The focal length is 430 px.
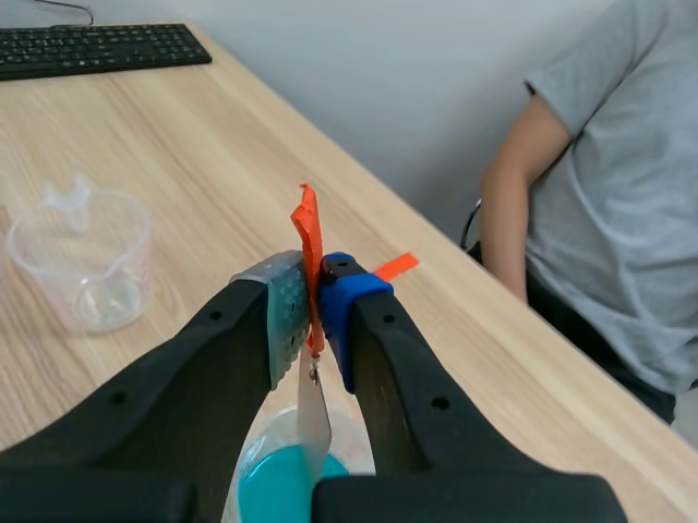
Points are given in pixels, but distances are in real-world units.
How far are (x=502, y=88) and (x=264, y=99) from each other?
49.2 centimetres

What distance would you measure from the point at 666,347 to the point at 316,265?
0.718 metres

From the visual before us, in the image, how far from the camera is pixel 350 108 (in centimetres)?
90.1

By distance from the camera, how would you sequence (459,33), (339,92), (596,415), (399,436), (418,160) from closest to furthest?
(399,436), (596,415), (459,33), (339,92), (418,160)

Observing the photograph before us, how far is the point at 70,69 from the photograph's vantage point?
58.4 cm

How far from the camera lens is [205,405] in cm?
7.9

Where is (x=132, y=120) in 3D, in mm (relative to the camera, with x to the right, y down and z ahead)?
(-291, -182, 553)

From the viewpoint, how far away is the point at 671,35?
0.604 m

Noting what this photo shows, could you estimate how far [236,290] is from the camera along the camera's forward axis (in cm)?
9.8

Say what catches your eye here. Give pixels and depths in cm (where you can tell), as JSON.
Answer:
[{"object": "blue liquid", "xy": [286, 488], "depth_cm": 27.7}, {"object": "strip", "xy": [314, 416]}, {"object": "empty cup", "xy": [82, 259], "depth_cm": 39.1}]

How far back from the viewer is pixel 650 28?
0.618m

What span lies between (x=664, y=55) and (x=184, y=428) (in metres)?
0.785

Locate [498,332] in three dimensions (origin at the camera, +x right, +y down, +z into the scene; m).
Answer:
(0.151, 0.077, 0.446)

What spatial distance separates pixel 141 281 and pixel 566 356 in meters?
0.414

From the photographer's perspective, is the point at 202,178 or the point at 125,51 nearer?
the point at 202,178

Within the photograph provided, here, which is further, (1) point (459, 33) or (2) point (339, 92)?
(2) point (339, 92)

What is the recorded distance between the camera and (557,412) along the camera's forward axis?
397mm

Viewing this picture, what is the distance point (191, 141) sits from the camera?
21.68 inches
